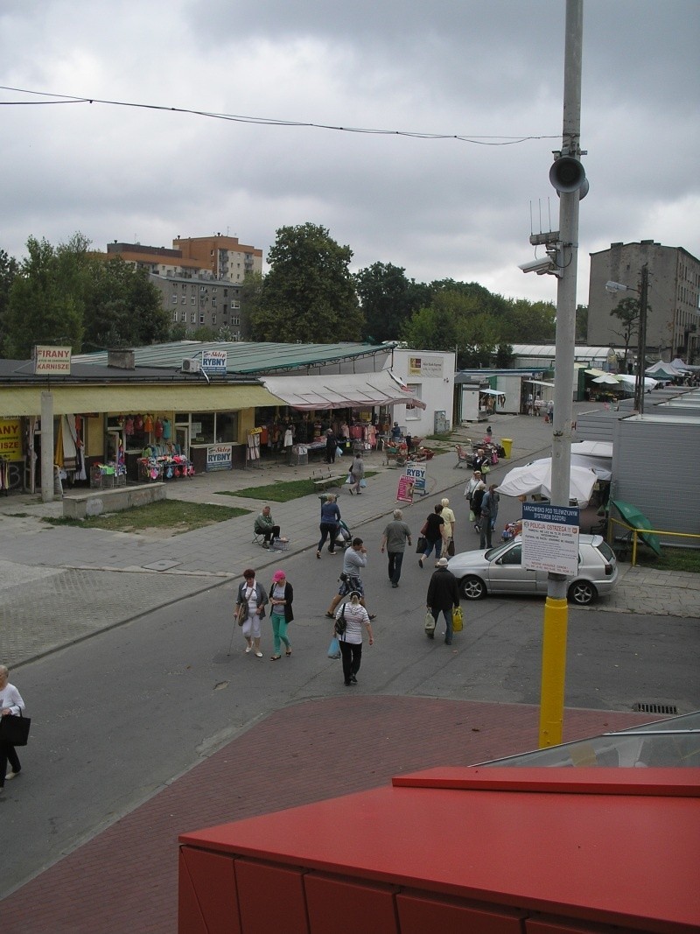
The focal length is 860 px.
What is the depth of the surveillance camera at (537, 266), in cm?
839.1
